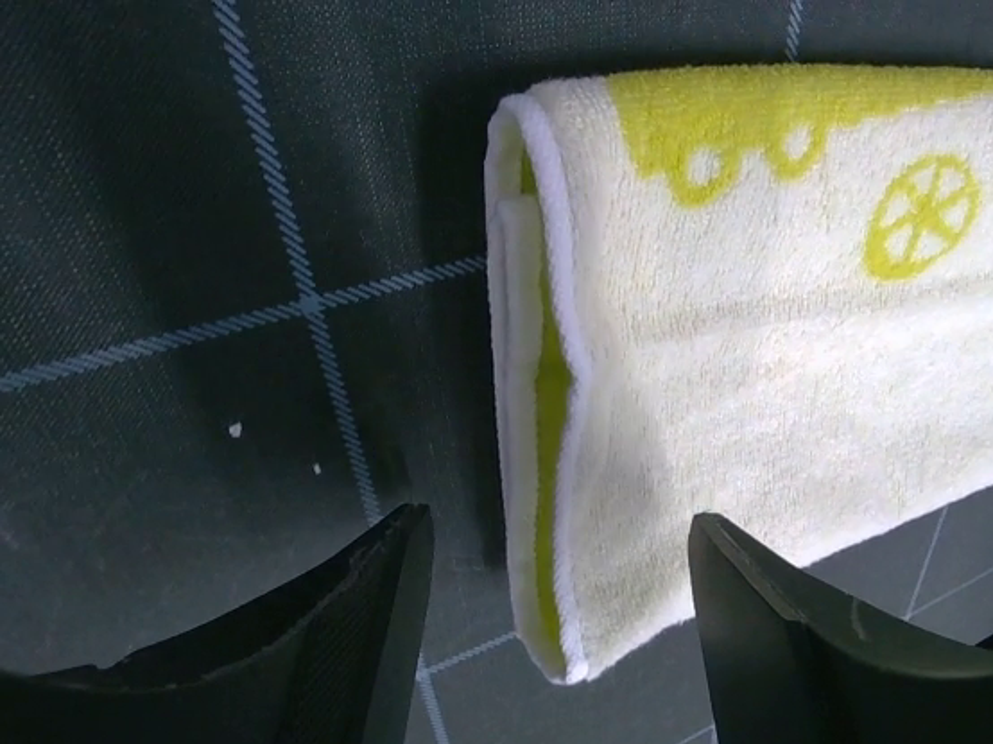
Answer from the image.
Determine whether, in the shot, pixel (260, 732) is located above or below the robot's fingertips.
below

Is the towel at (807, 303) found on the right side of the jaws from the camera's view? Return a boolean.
true

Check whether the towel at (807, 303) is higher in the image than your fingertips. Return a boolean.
true

